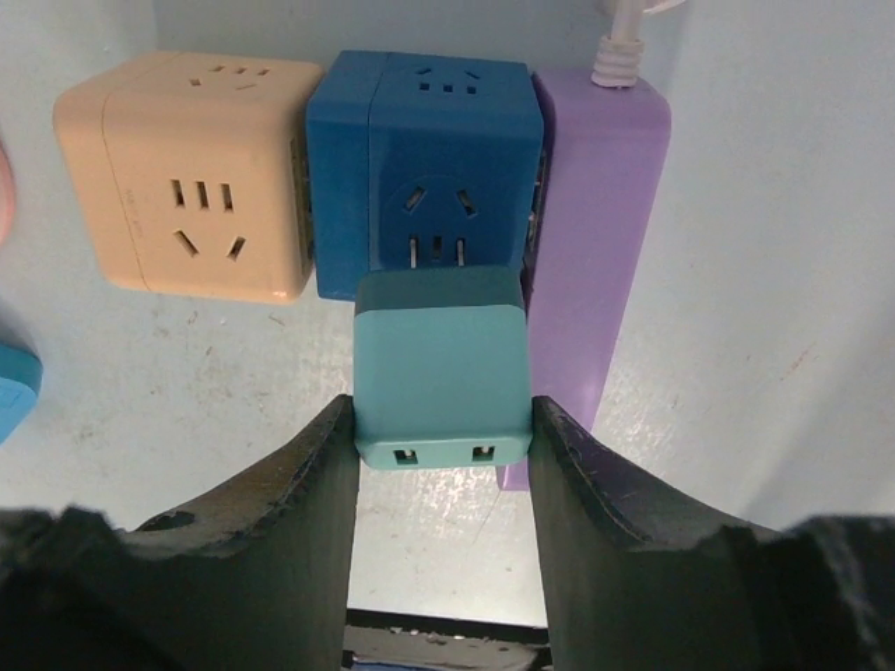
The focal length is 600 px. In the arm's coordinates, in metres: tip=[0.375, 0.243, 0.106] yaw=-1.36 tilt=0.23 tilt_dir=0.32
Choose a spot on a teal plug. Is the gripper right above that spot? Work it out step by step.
Teal plug: at (444, 397)
Going straight down, the gripper lands at: (443, 408)
Offset right in the picture ≈ 0.001 m
Offset up in the picture ≈ 0.012 m
Picture right, in the arm's axes = (cos(yaw), sin(yaw)) = (cos(-1.36), sin(-1.36)) = (0.209, -0.978)
Picture up, in the arm's axes = (-sin(yaw), cos(yaw)) = (0.978, 0.209)
Move = offset right × picture right + offset up × picture up = 0.001 × (0.209, -0.978) + 0.012 × (0.978, 0.209) = (0.012, 0.002) m
Goal = tip + move = (0.375, 0.243) + (0.012, 0.002) = (0.387, 0.245) m
Length of the move = √(0.012² + 0.002²) = 0.012 m
Lined up (within 0.02 m)? 0.012 < 0.02, so yes
